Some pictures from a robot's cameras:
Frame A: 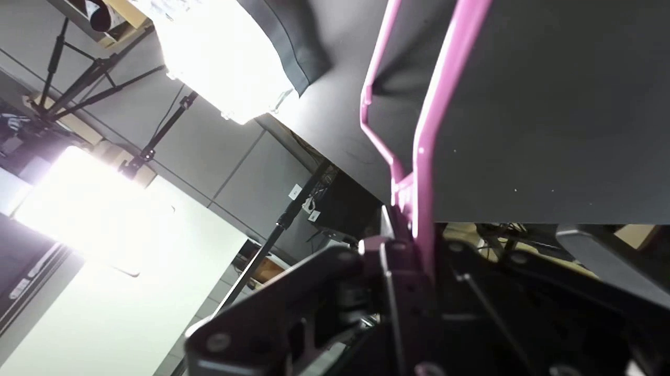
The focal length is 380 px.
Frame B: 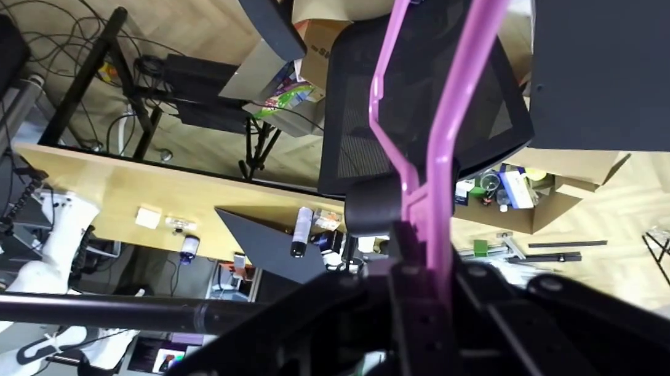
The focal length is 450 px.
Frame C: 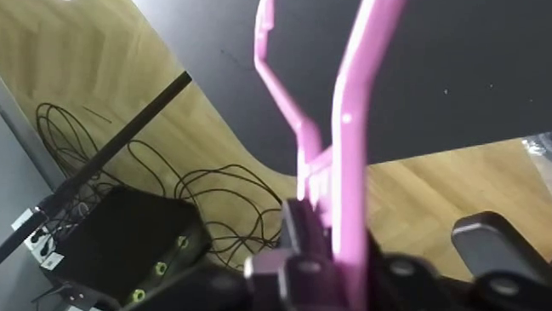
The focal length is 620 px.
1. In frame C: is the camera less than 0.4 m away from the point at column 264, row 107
no
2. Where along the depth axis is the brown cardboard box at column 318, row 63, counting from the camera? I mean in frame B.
roughly 1.69 m
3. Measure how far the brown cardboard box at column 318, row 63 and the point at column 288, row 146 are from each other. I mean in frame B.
roughly 0.95 m
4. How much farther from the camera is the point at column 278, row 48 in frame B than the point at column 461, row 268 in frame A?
1.09 m
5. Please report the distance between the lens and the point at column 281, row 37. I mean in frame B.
roughly 1.17 m
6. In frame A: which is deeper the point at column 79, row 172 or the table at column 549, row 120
the point at column 79, row 172
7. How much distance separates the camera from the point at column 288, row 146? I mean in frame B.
roughly 2.60 m
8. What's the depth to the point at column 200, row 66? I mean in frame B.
roughly 2.17 m
